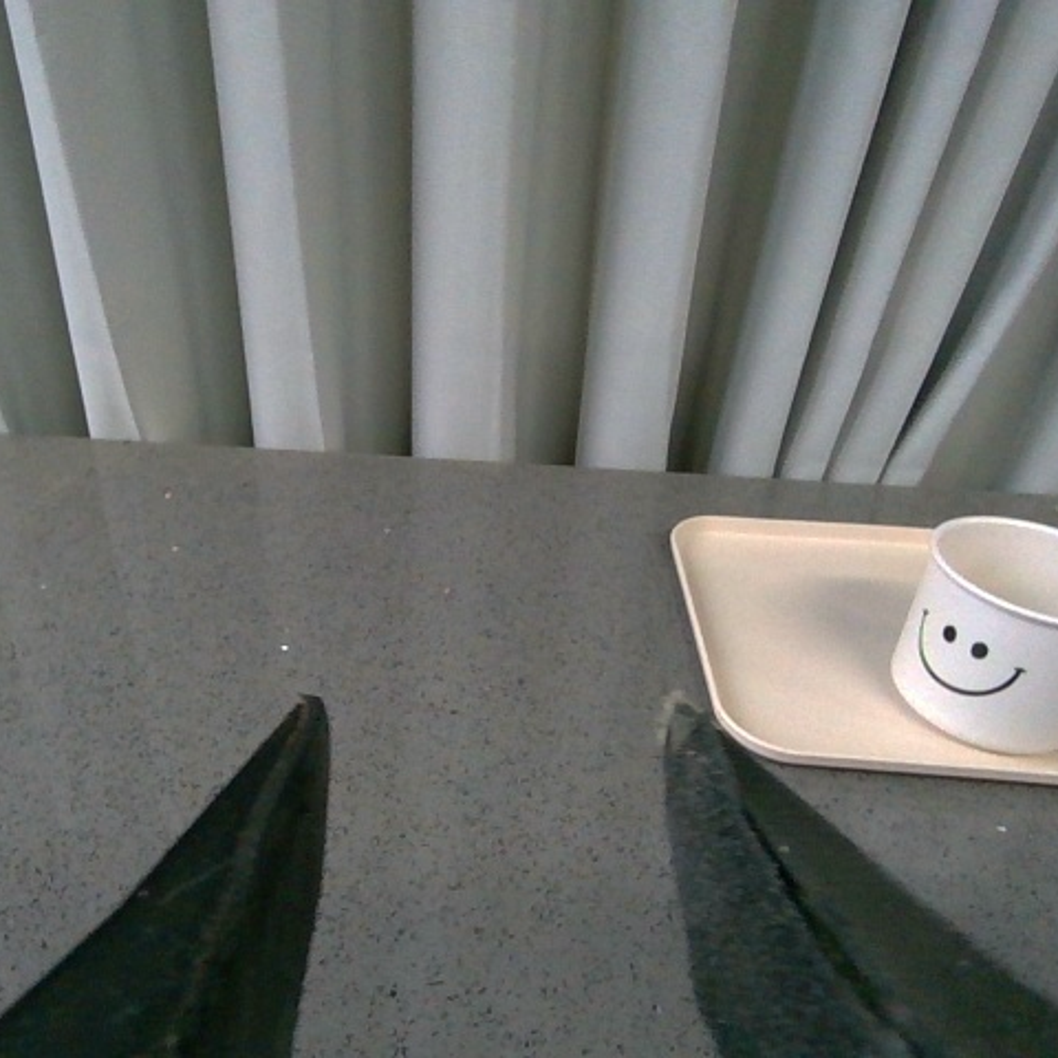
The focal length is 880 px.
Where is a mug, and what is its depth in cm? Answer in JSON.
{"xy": [1008, 649], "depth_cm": 39.1}
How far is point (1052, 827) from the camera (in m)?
0.387
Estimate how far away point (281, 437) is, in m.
0.709
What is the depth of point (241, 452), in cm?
71.5
